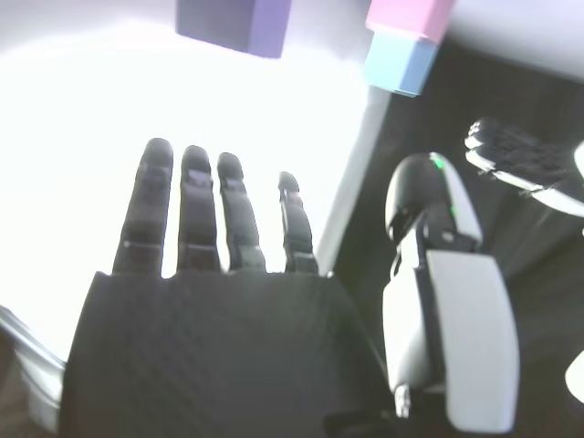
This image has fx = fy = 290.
**Looking at this photo, what's the depth of the surface at (4, 137)?
A: 10 inches
B: 5 inches**
A

**depth of the surface at (119, 29)
A: 7 inches
B: 10 inches**
B

**Give me the direct distance from the surface at (123, 27) to the surface at (416, 18).
A: 6 inches
B: 11 inches
C: 2 inches
D: 3 inches**
B

**distance the surface at (119, 29) and the surface at (85, 125)
A: 16 inches
B: 6 inches
C: 4 inches
D: 10 inches**
C

**What's the depth to the surface at (416, 18)?
A: 27 inches
B: 17 inches
C: 11 inches**
C

**How far back from the lens is the surface at (123, 27)?
A: 21 inches
B: 2 inches
C: 5 inches
D: 10 inches**
D

**depth from camera for the surface at (85, 125)
A: 11 inches
B: 5 inches**
A

